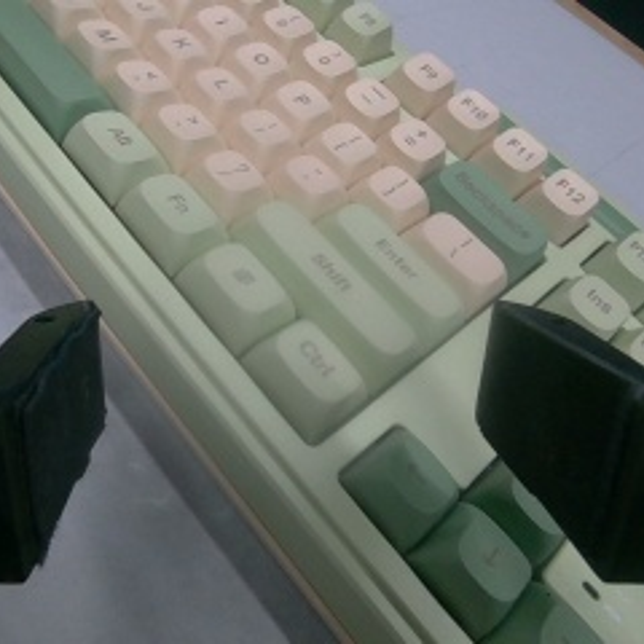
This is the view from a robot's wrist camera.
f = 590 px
Suppose the long green spacebar and the Ctrl key at pixel [296, 363] trade spots. Would the long green spacebar then be the one farther left in the image? no
If you sort the long green spacebar and the Ctrl key at pixel [296, 363] by negative x ascending, which is at index 0, the Ctrl key at pixel [296, 363] or the long green spacebar? the Ctrl key
